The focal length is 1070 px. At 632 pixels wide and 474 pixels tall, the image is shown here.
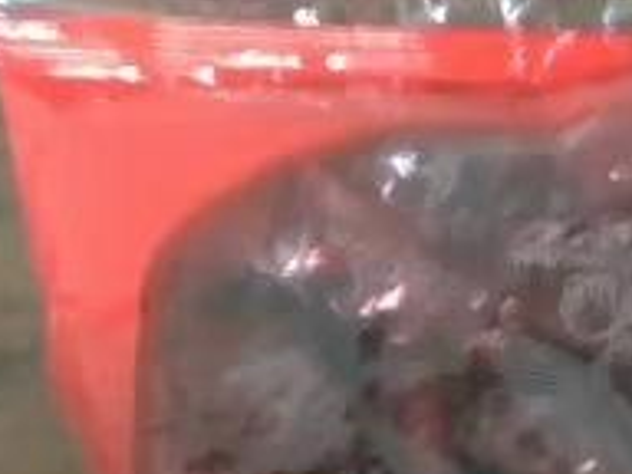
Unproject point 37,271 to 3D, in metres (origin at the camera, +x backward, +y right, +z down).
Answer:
(-0.141, -0.033, 0.005)

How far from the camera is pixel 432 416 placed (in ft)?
0.29

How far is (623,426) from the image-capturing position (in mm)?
85

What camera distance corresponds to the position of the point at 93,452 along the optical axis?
126 mm

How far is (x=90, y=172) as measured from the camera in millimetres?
116

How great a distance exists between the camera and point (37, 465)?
5.14 inches

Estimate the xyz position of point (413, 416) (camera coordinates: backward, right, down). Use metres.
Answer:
(-0.089, 0.008, 0.015)

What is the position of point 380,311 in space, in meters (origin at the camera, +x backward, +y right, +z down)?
(-0.094, 0.006, 0.006)

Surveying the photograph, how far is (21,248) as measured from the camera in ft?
0.47

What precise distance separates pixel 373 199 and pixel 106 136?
3.1 centimetres

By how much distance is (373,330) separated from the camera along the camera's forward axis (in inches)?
3.68

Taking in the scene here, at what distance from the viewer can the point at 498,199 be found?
0.10 metres

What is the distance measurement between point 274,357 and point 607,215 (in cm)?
3.2

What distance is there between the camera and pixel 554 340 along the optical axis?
90 mm
